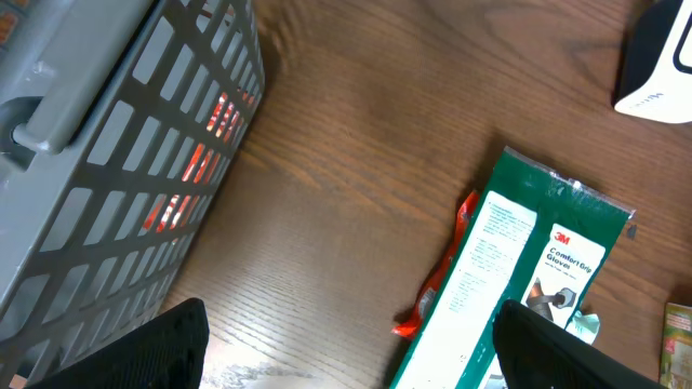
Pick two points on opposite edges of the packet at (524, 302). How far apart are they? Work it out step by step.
True size ~ 12.4 cm
Edges: (451, 268), (567, 323)
Size in the image = sqrt((567 - 451)**2 + (323 - 268)**2) = 128 px
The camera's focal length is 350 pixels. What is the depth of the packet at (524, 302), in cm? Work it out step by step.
Depth = focal length * true size / size in the image = 350 * 12.4 / 128 = 33.9 cm
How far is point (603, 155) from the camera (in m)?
0.39
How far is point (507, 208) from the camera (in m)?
0.33
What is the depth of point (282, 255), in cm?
36.5
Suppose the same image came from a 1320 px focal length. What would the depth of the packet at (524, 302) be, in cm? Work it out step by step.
Depth = focal length * true size / size in the image = 1320 * 12.4 / 128 = 127.9 cm
